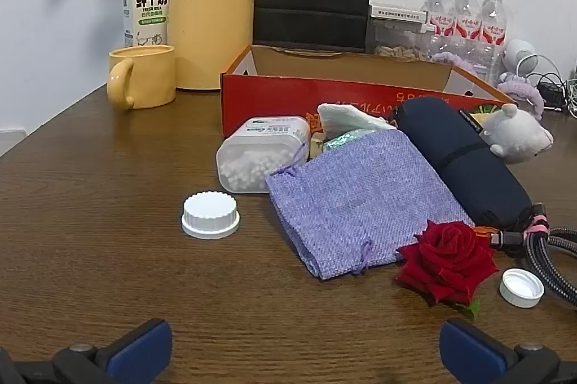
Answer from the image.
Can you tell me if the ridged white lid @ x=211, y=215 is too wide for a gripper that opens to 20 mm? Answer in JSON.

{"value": true}

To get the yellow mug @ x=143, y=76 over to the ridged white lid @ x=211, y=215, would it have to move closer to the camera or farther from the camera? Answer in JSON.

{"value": "closer"}

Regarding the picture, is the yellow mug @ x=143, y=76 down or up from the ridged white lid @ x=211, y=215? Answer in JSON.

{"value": "up"}

